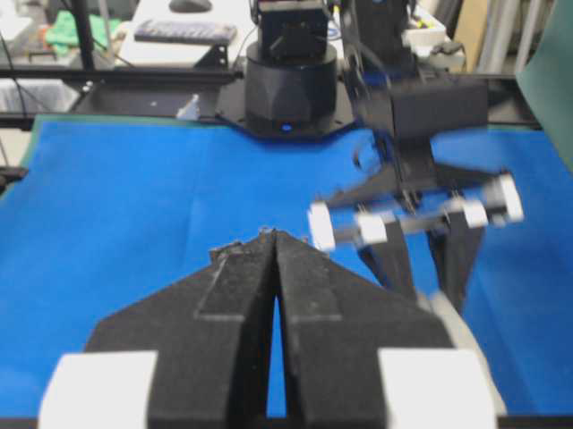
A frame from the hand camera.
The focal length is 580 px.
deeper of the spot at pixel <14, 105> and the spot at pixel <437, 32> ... The spot at pixel <437, 32>.
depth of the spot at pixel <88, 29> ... 89.7 cm.
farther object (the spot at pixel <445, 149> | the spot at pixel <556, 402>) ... The spot at pixel <445, 149>.
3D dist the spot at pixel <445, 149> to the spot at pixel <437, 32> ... 43.2 cm.
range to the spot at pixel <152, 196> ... 65.6 cm.
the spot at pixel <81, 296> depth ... 52.4 cm.
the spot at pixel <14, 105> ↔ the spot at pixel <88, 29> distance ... 16.2 cm.
